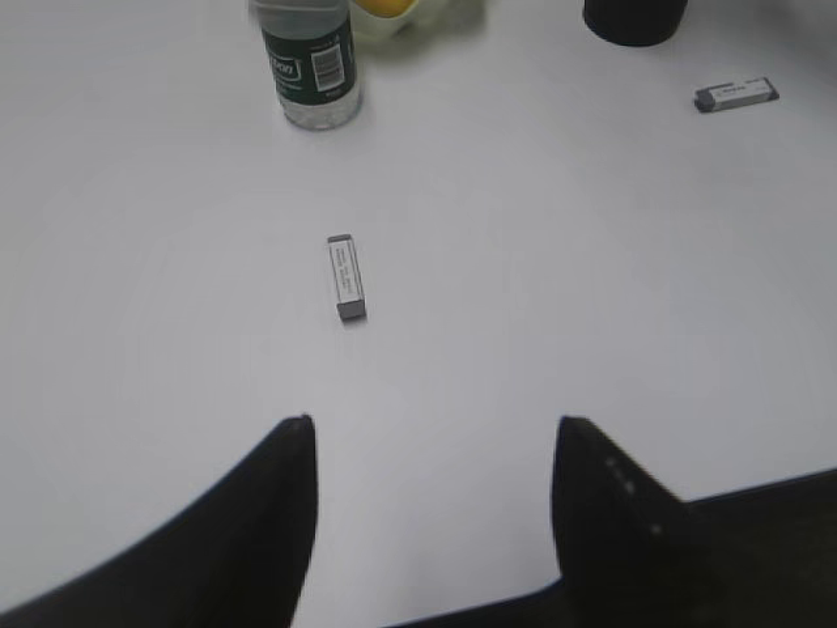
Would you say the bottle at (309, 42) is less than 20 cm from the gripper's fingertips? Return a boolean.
false
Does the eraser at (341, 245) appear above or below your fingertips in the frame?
above
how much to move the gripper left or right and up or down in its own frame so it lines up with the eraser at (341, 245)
5.4 cm left; 3.7 cm down
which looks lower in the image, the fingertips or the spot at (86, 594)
the spot at (86, 594)
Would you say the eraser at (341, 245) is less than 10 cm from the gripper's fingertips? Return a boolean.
false
